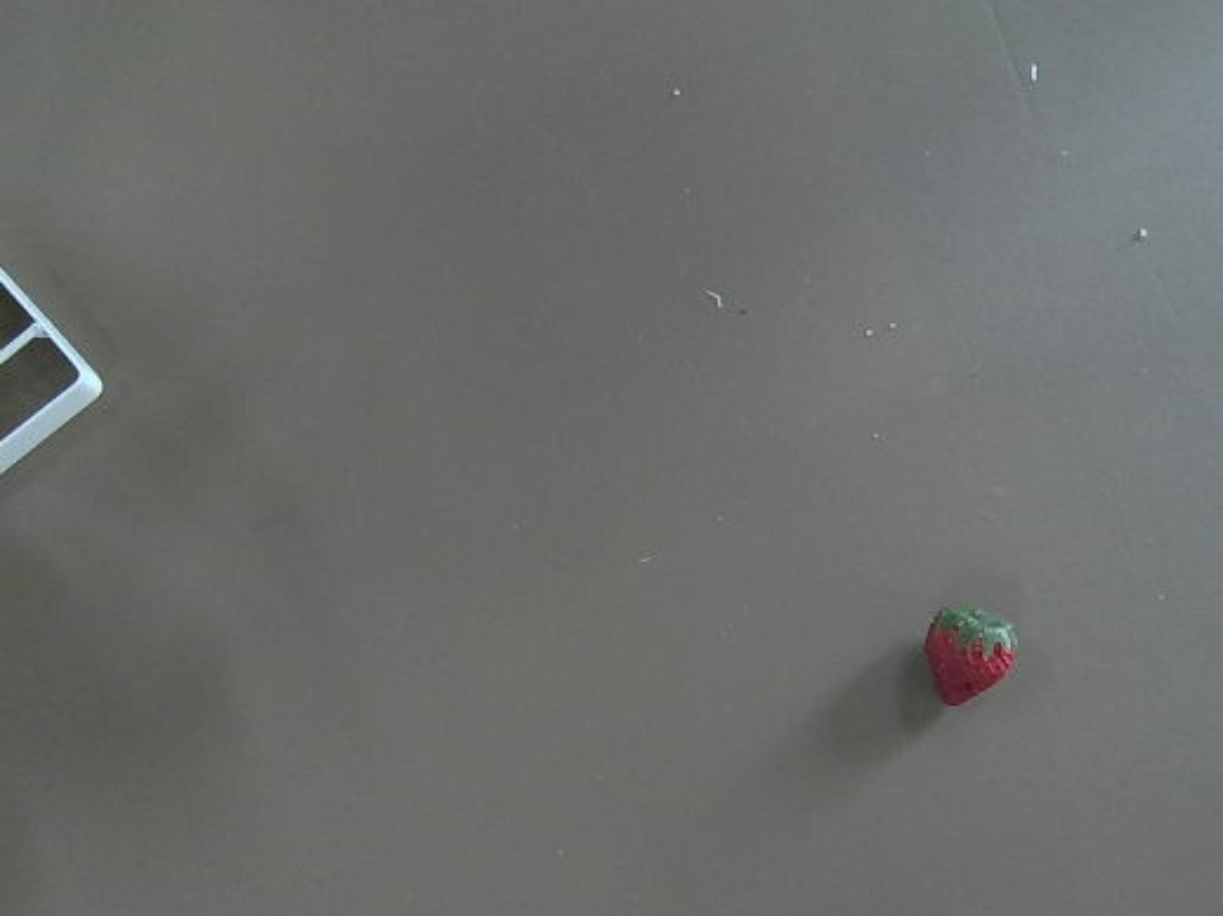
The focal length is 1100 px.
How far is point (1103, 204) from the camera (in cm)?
44.4
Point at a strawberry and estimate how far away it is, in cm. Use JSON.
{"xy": [973, 648], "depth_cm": 38.3}
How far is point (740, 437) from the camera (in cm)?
41.5
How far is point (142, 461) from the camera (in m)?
0.39
